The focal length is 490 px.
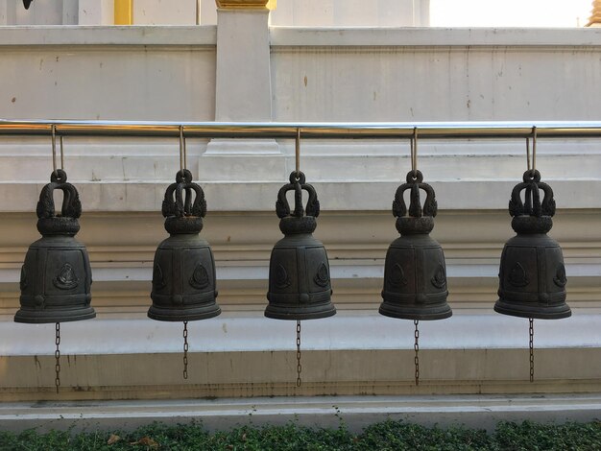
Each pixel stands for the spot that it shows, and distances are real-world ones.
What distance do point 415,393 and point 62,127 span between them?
1982 mm

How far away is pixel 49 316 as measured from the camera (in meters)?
1.63

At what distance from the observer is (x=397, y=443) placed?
2096mm

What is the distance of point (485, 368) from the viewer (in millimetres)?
2398

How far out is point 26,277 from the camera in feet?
5.49

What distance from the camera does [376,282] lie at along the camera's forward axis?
2453 mm

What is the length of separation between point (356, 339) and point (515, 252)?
0.93 meters

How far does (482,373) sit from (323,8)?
10.2ft

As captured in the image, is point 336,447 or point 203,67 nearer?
point 336,447

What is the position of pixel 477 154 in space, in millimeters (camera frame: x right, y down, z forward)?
(934, -377, 2586)

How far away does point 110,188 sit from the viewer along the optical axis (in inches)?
92.4

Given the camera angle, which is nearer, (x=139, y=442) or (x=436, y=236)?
(x=139, y=442)

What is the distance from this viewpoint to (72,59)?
2.62 meters

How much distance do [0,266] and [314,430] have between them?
1.73 meters

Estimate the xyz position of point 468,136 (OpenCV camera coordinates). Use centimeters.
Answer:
(66, -35, 194)

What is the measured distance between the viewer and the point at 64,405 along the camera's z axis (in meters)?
2.34

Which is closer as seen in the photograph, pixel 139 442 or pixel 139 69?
pixel 139 442

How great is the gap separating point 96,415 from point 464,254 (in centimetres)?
194

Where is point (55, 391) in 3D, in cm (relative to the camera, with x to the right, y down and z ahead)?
(-118, 80, 236)

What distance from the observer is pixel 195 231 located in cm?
172

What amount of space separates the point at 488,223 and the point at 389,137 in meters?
0.87
